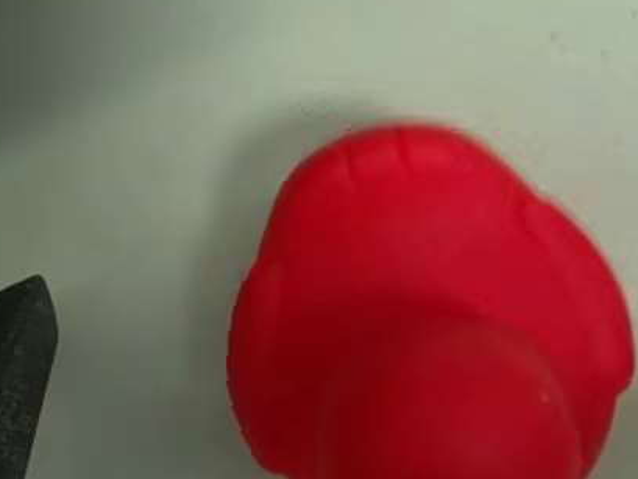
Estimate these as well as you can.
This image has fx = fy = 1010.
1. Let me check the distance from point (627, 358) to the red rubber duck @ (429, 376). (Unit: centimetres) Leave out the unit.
3.1
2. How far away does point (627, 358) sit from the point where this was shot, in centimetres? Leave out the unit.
11.5
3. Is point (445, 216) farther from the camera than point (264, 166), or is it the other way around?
point (264, 166)
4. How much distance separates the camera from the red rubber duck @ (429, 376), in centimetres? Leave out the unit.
9.8
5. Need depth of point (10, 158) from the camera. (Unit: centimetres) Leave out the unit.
13.8
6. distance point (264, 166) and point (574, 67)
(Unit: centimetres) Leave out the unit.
4.2
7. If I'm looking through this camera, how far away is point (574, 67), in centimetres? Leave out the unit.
13.1
